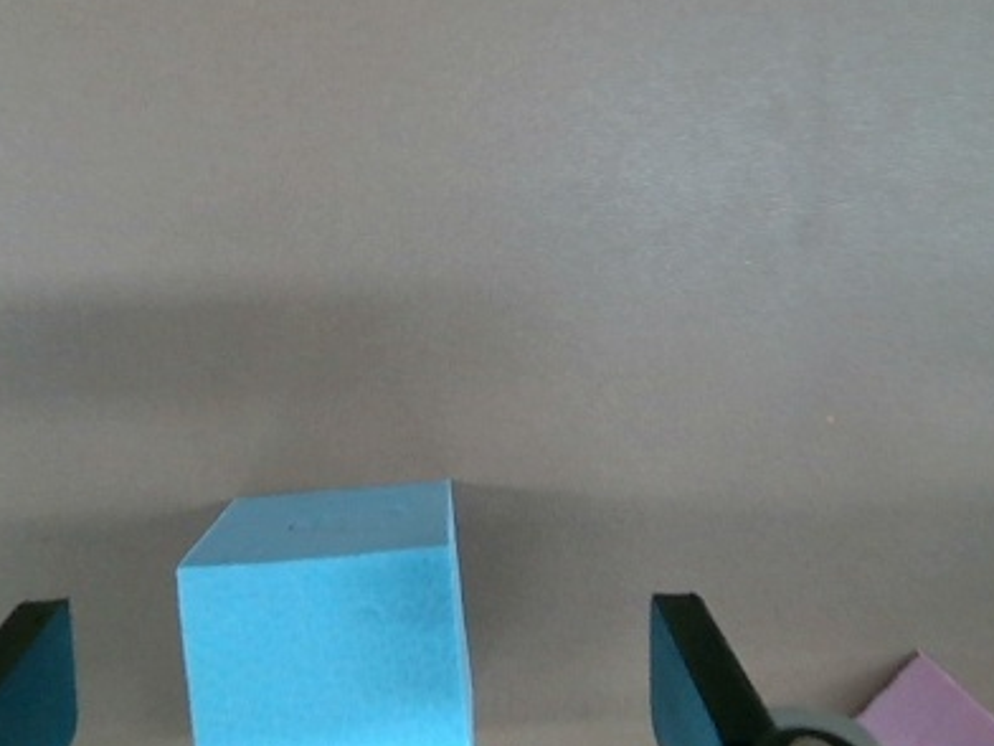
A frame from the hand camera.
- Along the image's horizontal axis, which side of the jaws does the pink block at (936, 734) fall on?
- right
- Which direction, right or left, would a robot push the pink block at (936, 734) to get it to the matte blue cube at (328, 671)?
- left
